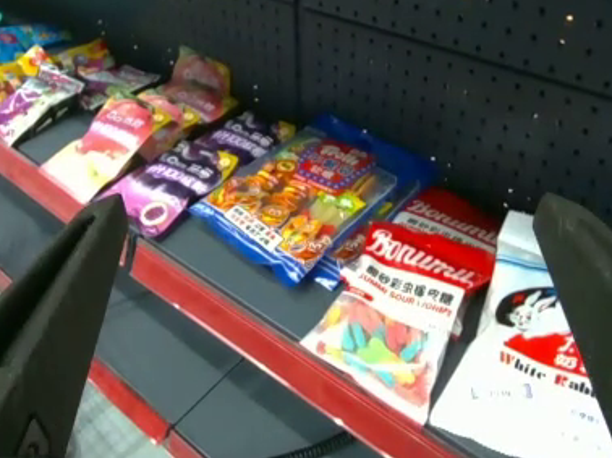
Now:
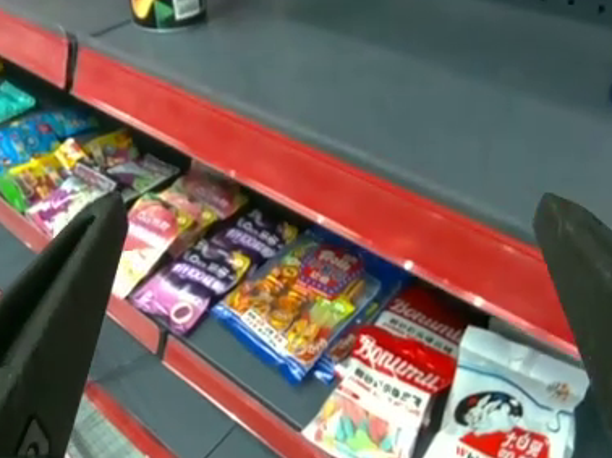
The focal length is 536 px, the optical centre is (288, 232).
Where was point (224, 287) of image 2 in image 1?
[206, 187]
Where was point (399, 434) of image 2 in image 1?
[424, 340]
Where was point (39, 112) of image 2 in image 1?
[5, 26]
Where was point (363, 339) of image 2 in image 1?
[376, 233]
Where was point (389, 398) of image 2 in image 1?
[411, 299]
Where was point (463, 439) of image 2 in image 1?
[509, 343]
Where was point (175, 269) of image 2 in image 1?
[149, 170]
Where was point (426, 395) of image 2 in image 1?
[459, 292]
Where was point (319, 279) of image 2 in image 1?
[322, 173]
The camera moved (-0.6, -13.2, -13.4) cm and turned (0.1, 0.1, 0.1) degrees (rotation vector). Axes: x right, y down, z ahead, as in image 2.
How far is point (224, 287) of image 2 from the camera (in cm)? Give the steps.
Match in image 1: (206, 187)
Lens distortion: small
Corrected for the turn = (206, 187) rotated by (-0.1, -0.1, -0.1) degrees = (205, 188)
Shift in y = 188 − 287 = -99 px
Pixels from centre = 188 − 232 = -44 px
Depth = (focal length × move down − pixels from centre × move ahead) ÷ shift = (536 × (-13.2) − (-44) × (-13.4)) ÷ (-99) = (-7075.2 − 589.6) ÷ (-99) = -7664.8 ÷ (-99) = 77.4 cm
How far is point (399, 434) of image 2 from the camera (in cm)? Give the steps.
Match in image 1: (424, 340)
Lens distortion: small
Corrected for the turn = (424, 340) rotated by (-0.1, -0.1, -0.1) degrees = (423, 341)
Shift in y = 341 − 434 = -93 px
Pixels from centre = 341 − 232 = 109 px
Depth = (focal length × move down − pixels from centre × move ahead) ÷ shift = (536 × (-13.2) − 109 × (-13.4)) ÷ (-93) = (-7075.2 − (-1460.6)) ÷ (-93) = -5614.6 ÷ (-93) = 60.4 cm
